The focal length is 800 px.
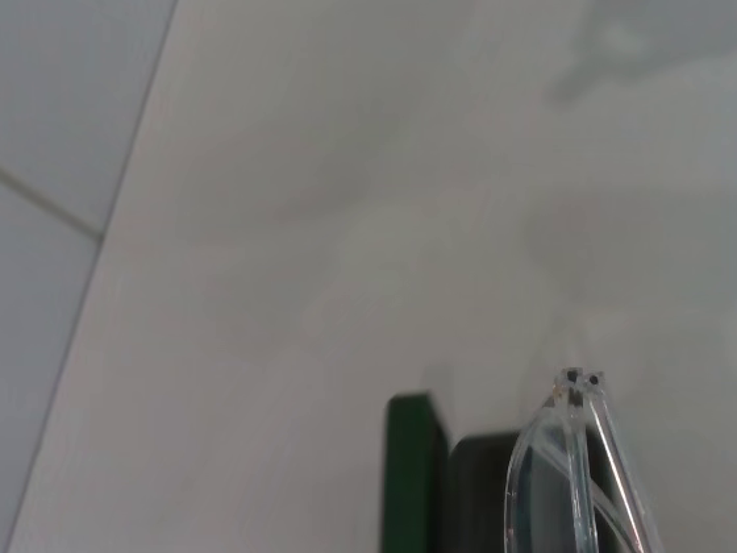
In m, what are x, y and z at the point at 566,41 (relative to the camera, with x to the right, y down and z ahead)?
(0.107, -0.127, 0.433)

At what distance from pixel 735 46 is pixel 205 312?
31.6 centimetres

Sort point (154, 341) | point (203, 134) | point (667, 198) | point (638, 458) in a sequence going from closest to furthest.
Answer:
point (638, 458), point (667, 198), point (154, 341), point (203, 134)

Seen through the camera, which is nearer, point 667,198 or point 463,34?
point 667,198

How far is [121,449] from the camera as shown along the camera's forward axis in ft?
1.53

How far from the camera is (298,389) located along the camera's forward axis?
42.2 centimetres

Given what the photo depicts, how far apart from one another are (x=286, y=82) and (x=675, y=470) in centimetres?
34.9

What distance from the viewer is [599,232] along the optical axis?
374 millimetres

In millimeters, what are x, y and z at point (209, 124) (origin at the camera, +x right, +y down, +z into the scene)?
(-110, -105, 556)

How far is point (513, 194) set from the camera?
1.335ft

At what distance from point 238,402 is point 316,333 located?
57 mm

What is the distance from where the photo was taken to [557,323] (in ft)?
1.20

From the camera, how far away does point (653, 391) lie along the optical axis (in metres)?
0.33

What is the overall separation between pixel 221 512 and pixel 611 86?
293mm

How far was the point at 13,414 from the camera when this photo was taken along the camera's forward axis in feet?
1.59

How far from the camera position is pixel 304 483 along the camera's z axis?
15.59 inches

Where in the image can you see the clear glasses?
[578,473]

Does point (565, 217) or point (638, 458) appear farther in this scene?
point (565, 217)
